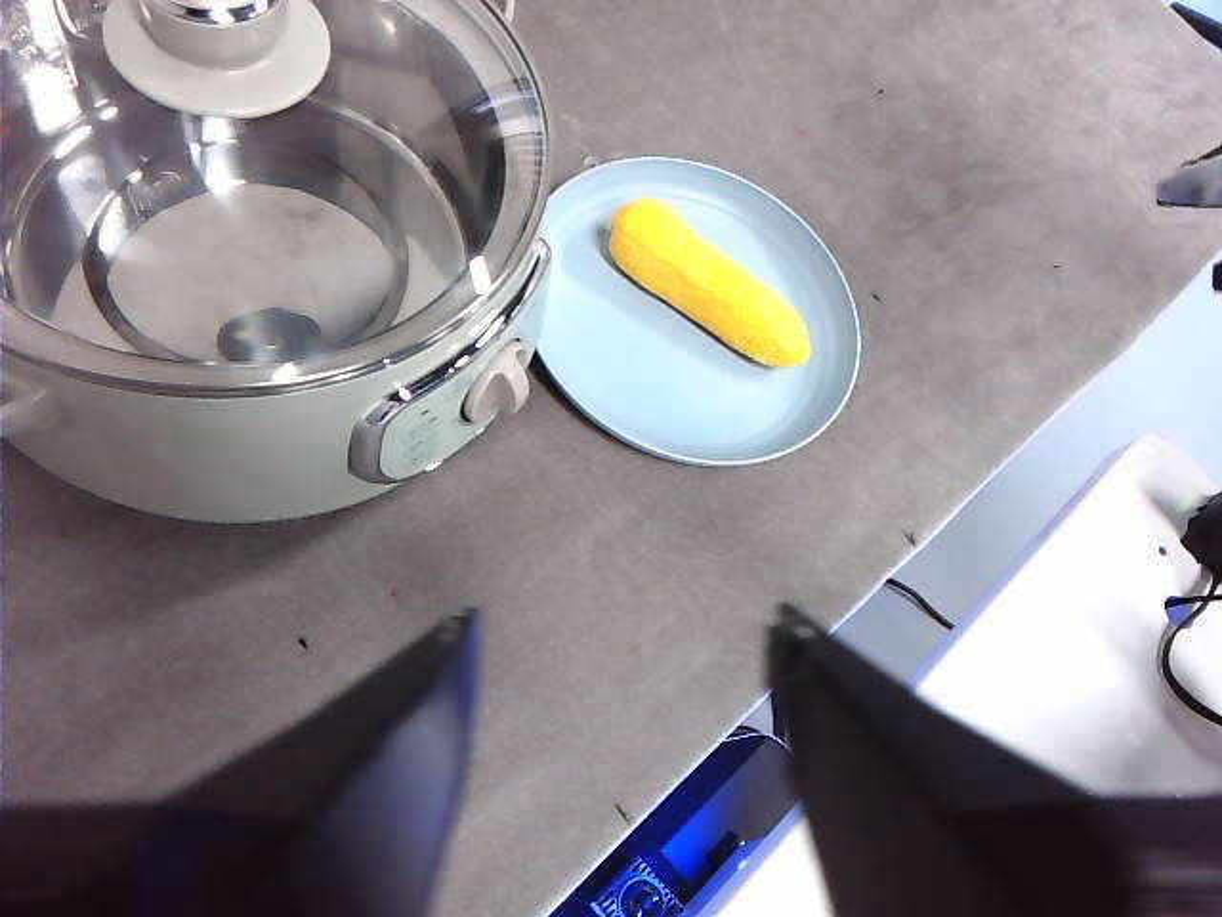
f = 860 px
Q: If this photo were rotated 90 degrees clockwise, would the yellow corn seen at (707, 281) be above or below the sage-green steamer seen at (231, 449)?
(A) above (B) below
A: (B)
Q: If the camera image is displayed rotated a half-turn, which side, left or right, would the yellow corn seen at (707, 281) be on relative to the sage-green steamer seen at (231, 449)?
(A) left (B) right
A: (A)
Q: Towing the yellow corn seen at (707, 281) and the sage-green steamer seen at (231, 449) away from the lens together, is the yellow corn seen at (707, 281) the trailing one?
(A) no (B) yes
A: (A)
